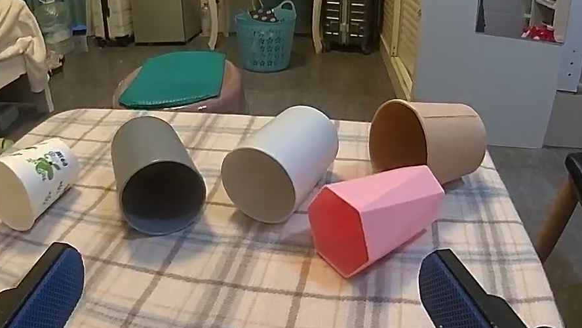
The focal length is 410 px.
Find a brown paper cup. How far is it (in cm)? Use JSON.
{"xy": [428, 137], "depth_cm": 31.1}
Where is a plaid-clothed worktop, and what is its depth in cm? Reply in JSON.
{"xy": [254, 321], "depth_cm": 24.6}
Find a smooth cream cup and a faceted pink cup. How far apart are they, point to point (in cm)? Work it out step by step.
Smooth cream cup: pixel (277, 161), depth ≈ 30.5 cm
Faceted pink cup: pixel (375, 216), depth ≈ 25.5 cm
Gap in the image plane ≈ 7.1 cm
Depth gap = 30.5 - 25.5 = 5.0 cm
Distance = sqrt(gap in the image plane^2 + depth gap^2) = sqrt(7.1^2 + 5.0^2) = 8.7 cm
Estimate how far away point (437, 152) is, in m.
0.314
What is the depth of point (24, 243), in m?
0.312
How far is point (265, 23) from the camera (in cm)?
205.7
